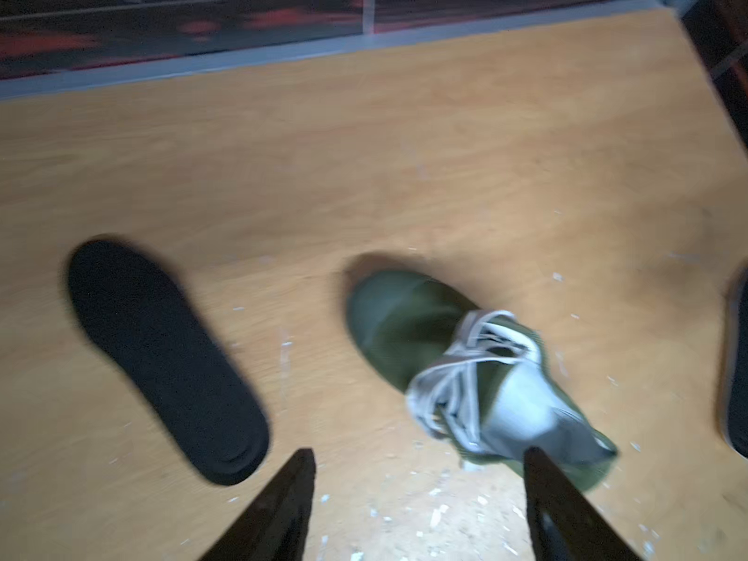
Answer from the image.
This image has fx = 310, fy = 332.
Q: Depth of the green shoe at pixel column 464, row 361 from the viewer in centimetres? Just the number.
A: 21.8
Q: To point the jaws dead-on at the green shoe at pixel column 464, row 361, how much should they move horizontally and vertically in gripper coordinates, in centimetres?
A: 3.8 to the right, 5.6 down
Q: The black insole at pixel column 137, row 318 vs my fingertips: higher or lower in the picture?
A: higher
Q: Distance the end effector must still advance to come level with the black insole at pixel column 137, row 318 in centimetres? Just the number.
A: 16.5
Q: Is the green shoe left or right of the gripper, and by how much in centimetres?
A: 3.8 to the right
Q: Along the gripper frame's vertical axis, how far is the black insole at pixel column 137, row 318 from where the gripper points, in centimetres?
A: 5.9 down
